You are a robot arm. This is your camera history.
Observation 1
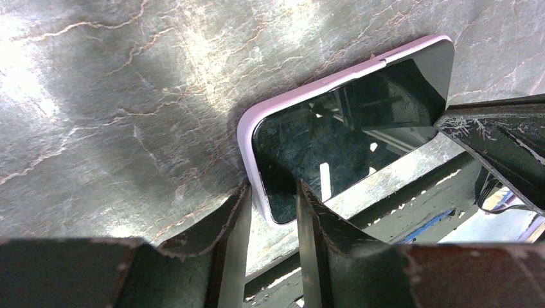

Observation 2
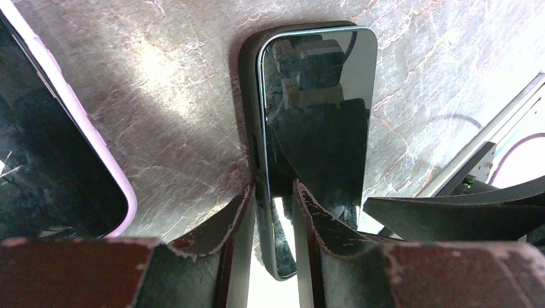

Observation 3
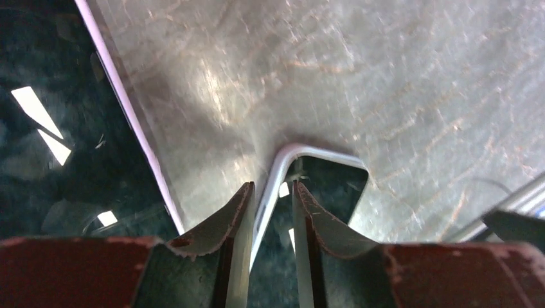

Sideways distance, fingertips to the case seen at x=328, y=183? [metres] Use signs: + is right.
0.039
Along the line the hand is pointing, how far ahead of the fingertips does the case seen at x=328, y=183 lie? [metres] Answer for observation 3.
0.032
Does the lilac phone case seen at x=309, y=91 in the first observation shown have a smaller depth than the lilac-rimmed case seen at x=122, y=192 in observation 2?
No.
